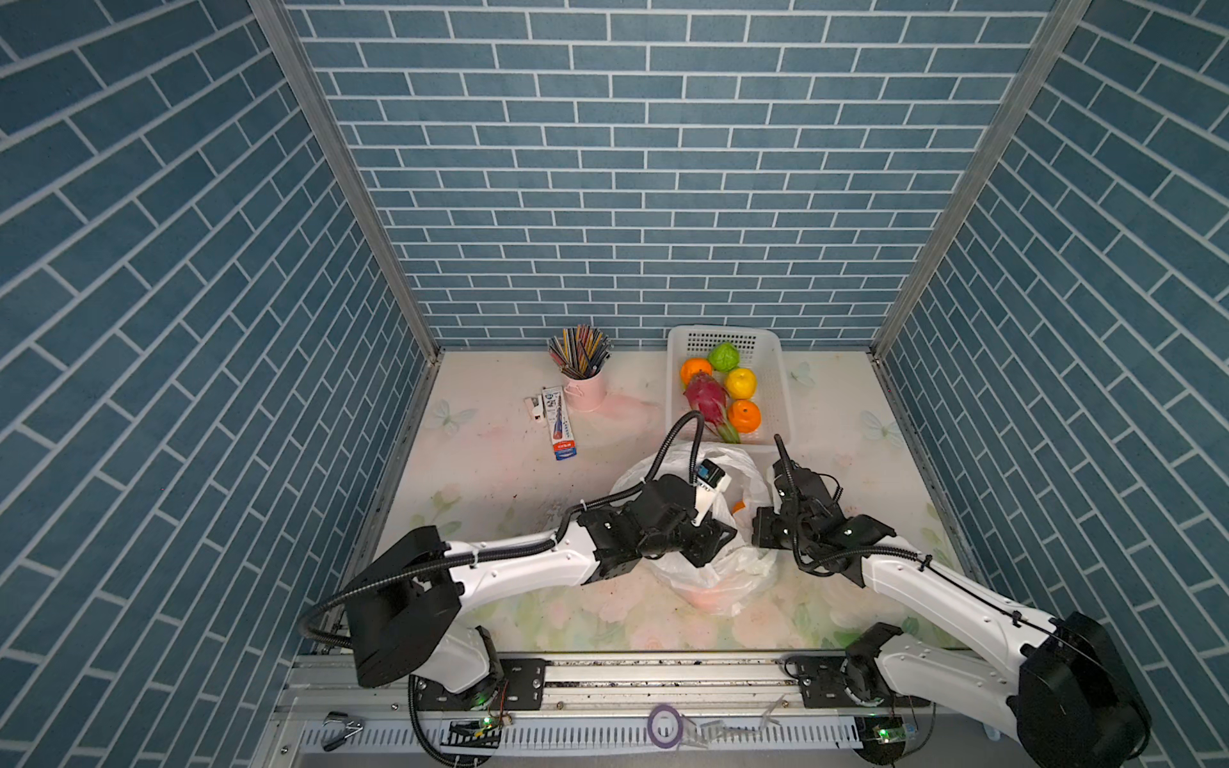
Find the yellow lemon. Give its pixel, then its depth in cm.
(740, 381), 108.0 cm
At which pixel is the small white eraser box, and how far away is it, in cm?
(535, 409), 108.2 cm
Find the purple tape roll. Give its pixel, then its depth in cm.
(658, 708), 73.9 cm
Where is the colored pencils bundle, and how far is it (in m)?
(579, 351), 1.055 m
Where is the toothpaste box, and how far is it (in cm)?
(558, 417), 107.9 cm
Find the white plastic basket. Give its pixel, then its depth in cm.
(760, 350), 116.1 cm
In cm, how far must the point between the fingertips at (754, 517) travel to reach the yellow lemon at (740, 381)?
33.1
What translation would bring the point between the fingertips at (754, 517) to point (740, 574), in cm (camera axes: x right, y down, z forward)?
-4.0, 7.8, -6.9
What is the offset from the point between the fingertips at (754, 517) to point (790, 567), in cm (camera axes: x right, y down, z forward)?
6.9, 9.5, 0.8
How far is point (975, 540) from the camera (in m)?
0.936
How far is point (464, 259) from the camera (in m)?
1.062
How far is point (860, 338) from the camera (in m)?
1.256
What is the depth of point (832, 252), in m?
1.056
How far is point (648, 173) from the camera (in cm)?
91.6
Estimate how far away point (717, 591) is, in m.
0.774
